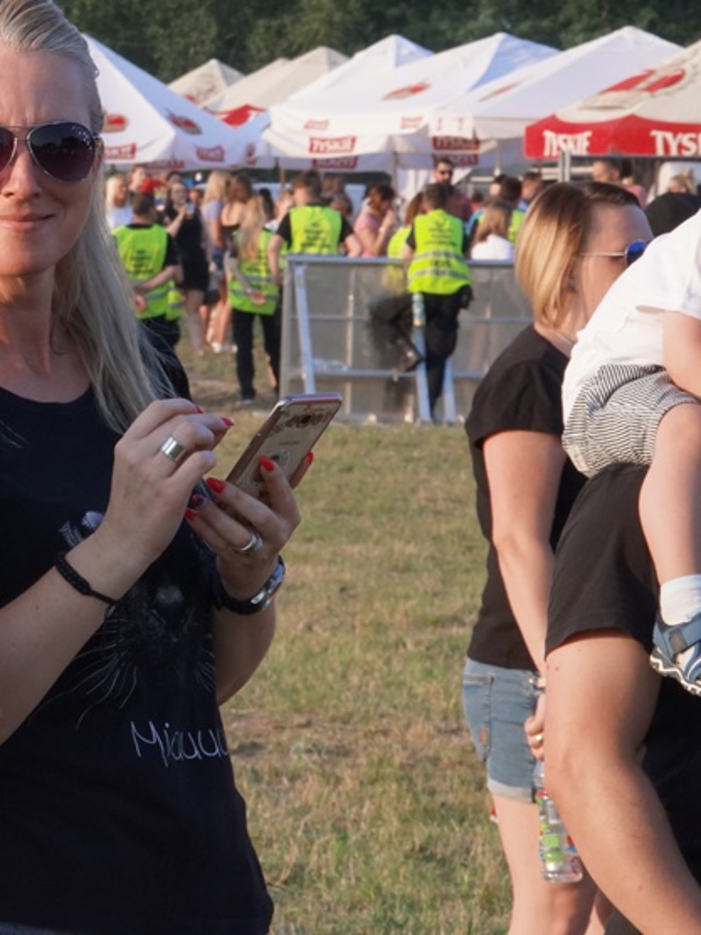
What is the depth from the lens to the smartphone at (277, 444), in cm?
475.0
